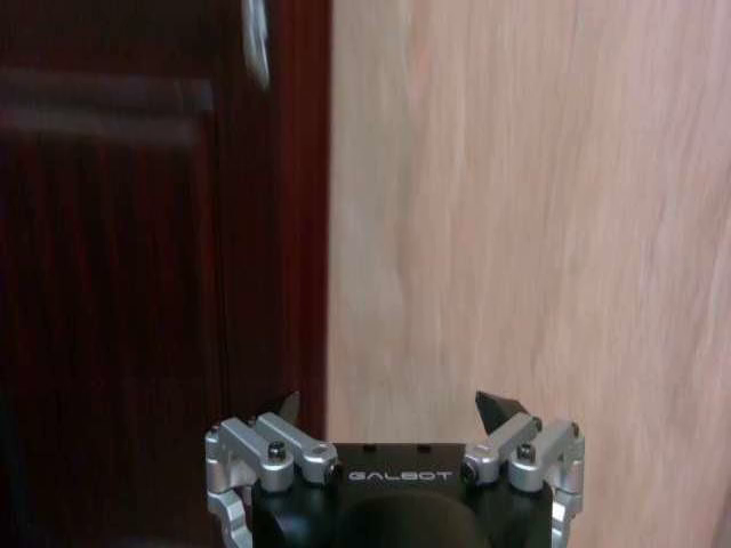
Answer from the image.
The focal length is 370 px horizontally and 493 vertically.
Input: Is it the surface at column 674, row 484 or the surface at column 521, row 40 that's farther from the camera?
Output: The surface at column 674, row 484
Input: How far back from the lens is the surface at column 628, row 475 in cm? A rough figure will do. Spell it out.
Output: Thirty-eight centimetres
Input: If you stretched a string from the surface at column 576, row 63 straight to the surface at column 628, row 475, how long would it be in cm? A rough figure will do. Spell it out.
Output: Thirty-one centimetres
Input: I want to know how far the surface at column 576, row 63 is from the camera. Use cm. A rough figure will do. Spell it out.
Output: Thirty-one centimetres
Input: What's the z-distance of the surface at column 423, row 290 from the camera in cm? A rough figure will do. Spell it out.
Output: Thirty-six centimetres
